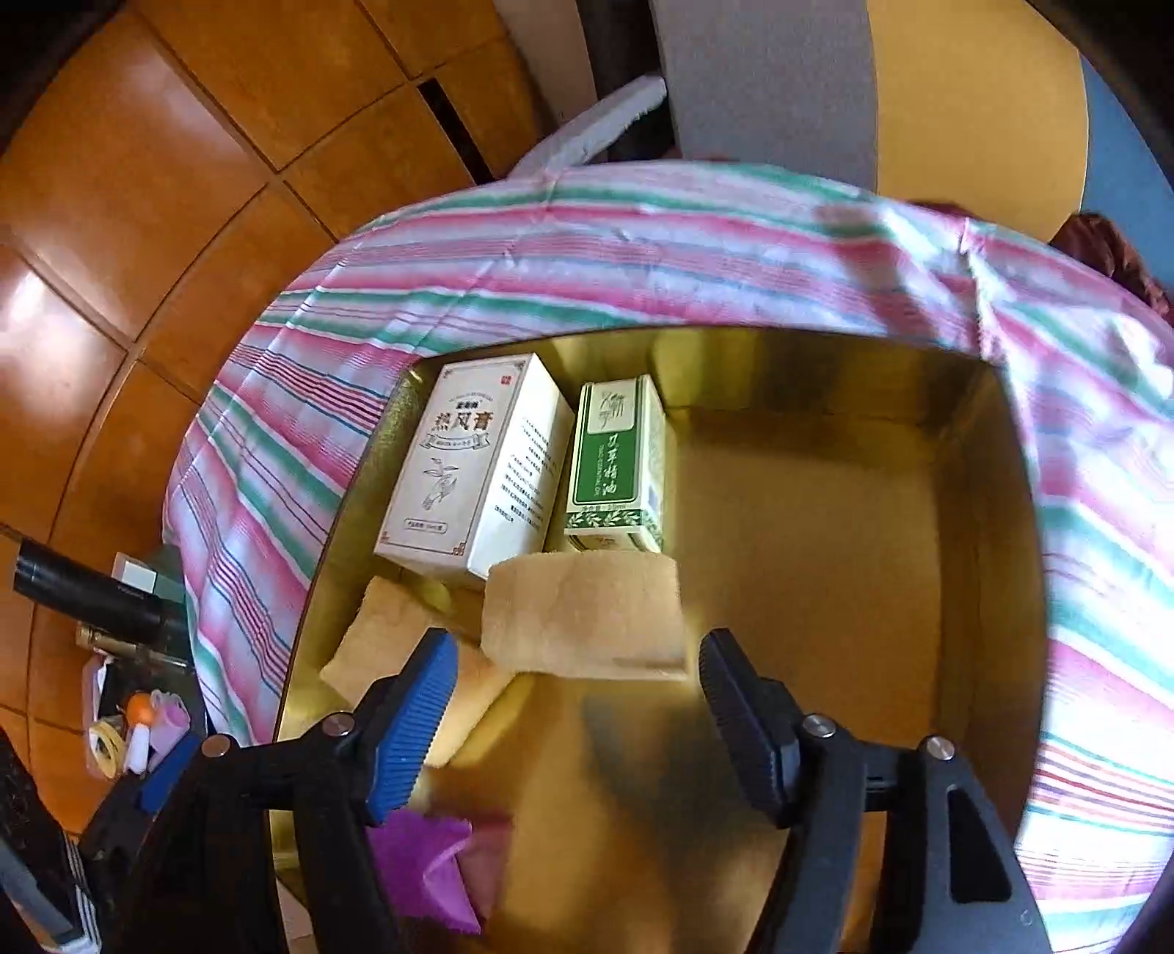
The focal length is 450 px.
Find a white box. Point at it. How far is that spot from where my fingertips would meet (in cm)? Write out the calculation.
Where the fingertips would meet: pixel (581, 635), depth ≈ 12.9 cm
White box: pixel (478, 478), depth ≈ 16.6 cm
Ahead = object depth − fingertip depth = 16.6 − 12.9 = 3.7 cm
Right of the fingertips ≈ -3.8 cm
Down from the fingertips ≈ -4.9 cm
Total distance = √(ahead² + right² + down²) = √(3.7² + (-3.8)² + (-4.9)²) = 7.2 cm
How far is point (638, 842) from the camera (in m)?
0.138
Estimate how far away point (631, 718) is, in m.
0.160
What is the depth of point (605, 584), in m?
0.127
